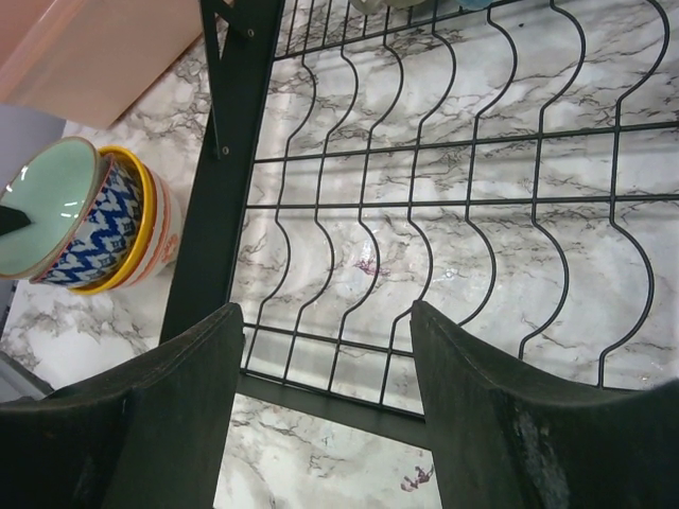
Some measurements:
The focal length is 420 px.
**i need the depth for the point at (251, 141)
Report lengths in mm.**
About 324 mm.

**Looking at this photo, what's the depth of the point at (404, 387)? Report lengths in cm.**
It's about 26.0 cm away.

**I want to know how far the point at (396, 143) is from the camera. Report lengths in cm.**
That's 29.7 cm.

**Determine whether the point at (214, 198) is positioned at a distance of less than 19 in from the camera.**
yes

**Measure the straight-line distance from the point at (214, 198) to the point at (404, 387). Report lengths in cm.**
About 18.4 cm apart.

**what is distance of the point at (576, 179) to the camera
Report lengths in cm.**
Estimated at 23.3 cm.

